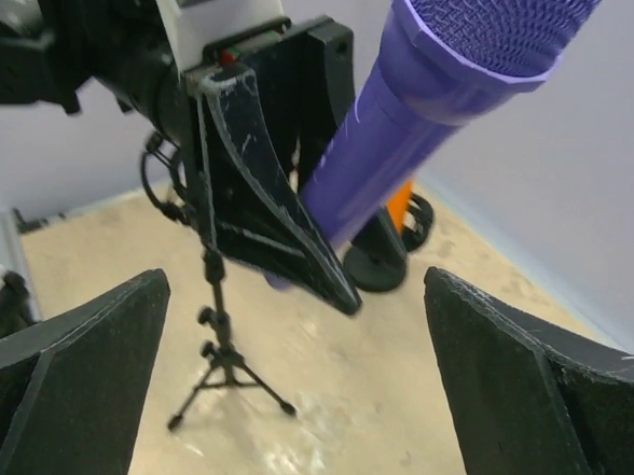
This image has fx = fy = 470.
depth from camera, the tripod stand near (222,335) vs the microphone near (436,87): farther
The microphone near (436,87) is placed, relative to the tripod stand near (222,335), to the right in this shot.
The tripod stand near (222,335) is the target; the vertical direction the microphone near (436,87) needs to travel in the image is down.
